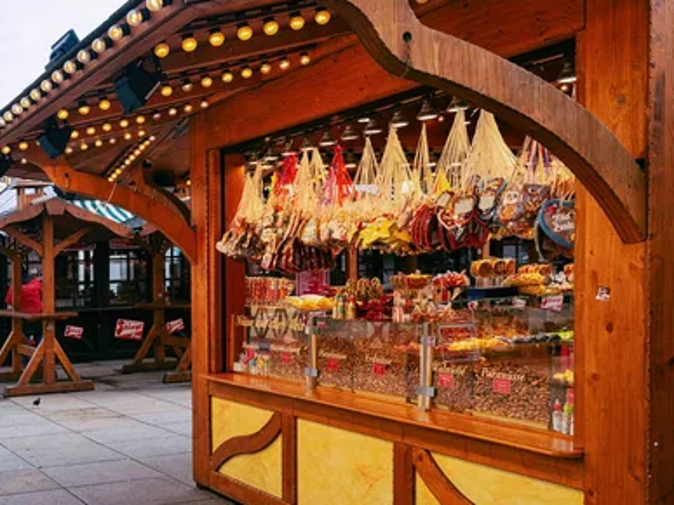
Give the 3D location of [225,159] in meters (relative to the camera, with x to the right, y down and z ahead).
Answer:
(-0.92, -0.77, 8.23)

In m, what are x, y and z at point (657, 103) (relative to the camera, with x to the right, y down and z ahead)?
(1.37, -0.64, 4.38)

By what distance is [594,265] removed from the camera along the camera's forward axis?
4.64 m

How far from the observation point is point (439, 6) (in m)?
5.66

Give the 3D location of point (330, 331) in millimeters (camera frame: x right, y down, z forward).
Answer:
(-50, 555, 7084)

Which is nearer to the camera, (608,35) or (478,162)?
(608,35)

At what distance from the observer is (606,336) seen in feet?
15.0

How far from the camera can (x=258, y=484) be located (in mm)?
7462

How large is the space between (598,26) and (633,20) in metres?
0.21

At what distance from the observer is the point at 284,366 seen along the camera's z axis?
301 inches

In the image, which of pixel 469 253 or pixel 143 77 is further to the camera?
pixel 469 253

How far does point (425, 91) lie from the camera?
6010mm

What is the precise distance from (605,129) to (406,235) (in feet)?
7.71

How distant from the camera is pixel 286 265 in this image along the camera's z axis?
7597mm

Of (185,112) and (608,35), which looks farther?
(185,112)

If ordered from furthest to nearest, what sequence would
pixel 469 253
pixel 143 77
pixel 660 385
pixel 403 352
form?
pixel 469 253 → pixel 403 352 → pixel 143 77 → pixel 660 385

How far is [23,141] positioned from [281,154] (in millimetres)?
2158

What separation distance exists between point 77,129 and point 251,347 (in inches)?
88.1

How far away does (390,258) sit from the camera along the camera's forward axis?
16.7 m

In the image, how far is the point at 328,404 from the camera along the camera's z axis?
6508 millimetres

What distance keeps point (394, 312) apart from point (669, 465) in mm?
2449

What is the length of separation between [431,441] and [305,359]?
6.42 feet

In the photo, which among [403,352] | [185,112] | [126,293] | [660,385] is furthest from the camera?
[126,293]
